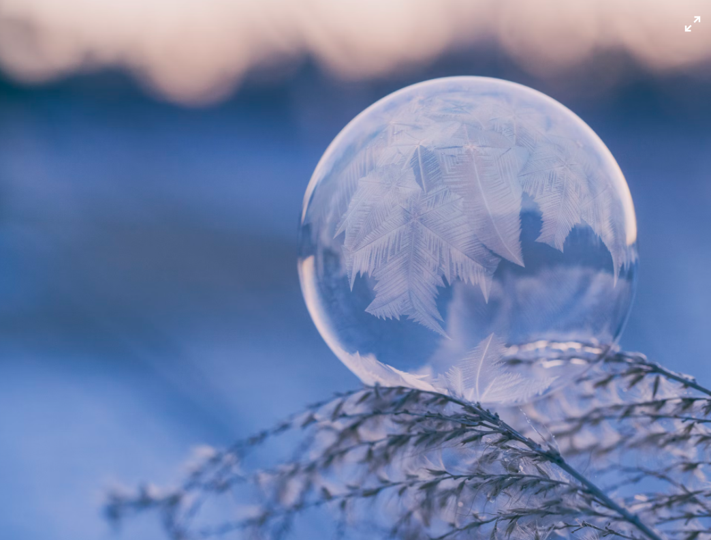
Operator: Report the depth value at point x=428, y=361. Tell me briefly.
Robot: Around 0.138 metres.
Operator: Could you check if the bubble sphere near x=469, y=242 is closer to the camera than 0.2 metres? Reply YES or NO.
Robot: YES.
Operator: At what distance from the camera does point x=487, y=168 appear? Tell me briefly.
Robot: Close to 0.133 metres.
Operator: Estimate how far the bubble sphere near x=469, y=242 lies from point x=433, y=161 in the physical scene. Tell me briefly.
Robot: About 0.013 metres apart.
